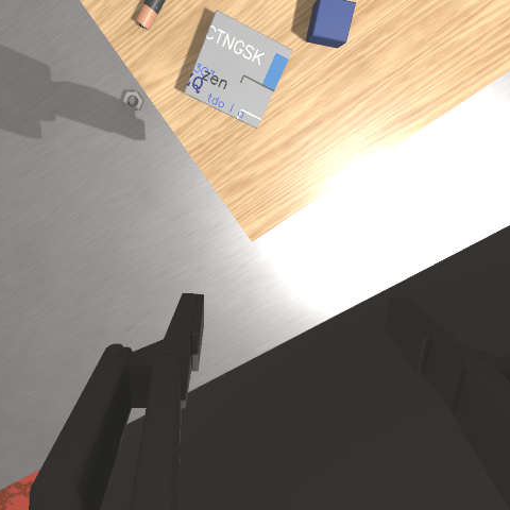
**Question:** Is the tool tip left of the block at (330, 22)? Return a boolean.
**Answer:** true

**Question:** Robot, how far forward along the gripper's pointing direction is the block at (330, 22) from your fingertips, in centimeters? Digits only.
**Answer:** 23.7

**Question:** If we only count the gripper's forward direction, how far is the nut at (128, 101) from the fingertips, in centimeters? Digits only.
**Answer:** 25.8

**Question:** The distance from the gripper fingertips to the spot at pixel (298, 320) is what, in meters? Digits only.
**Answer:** 0.307

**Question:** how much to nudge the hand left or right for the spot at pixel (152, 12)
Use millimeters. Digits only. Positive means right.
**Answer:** -93

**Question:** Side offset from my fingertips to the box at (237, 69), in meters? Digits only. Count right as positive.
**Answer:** -0.020

